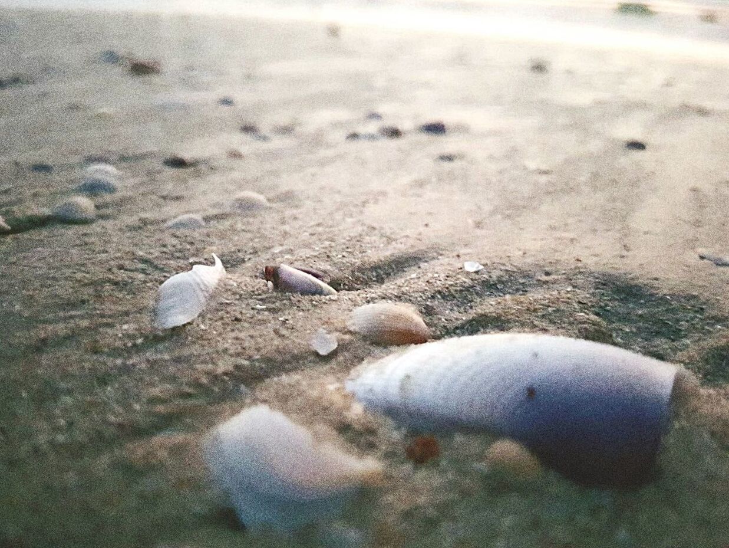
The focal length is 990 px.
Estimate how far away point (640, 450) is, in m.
0.146
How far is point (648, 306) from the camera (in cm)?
19.1
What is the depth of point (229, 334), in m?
0.178
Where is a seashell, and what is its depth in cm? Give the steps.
Location: (532, 397)
Opposite edges: (357, 371), (666, 421)
Size in pixels = √((666 - 357)² + (421 - 371)²) = 313 px
Physical size ≈ 4.8 cm
Distance from the camera = focal length × physical size / size in pixels = 990 × 4.8 / 313 = 15.2 cm
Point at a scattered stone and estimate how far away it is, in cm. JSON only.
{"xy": [513, 459], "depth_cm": 14.5}
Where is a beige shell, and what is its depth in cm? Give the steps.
Location: (282, 471)
Opposite edges: (205, 449), (380, 482)
Size in pixels = √((380 - 205)² + (482 - 449)²) = 178 px
Physical size ≈ 2.6 cm
Distance from the camera = focal length × physical size / size in pixels = 990 × 2.6 / 178 = 14.5 cm
